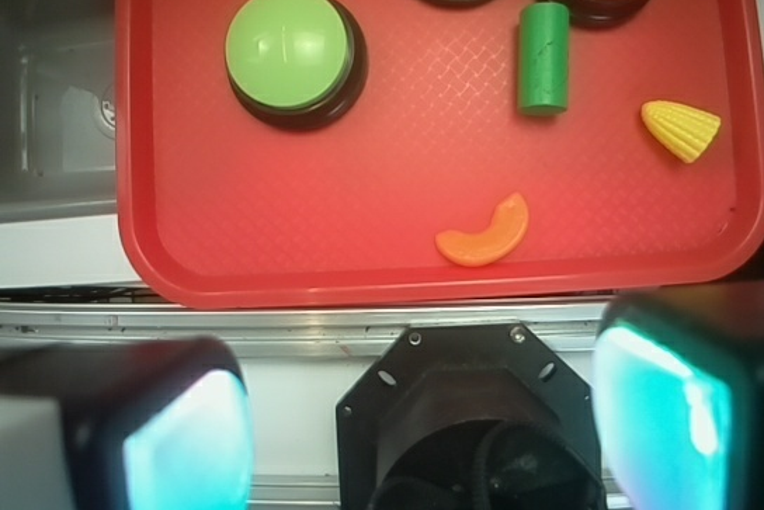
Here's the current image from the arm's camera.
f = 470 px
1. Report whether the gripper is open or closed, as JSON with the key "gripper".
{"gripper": "open"}
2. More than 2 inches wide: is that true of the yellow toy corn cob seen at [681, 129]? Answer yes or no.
no
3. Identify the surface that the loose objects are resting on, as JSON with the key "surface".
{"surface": "red tray"}
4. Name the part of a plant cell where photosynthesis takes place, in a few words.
The chloroplast
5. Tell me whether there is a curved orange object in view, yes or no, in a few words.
Yes, there is.
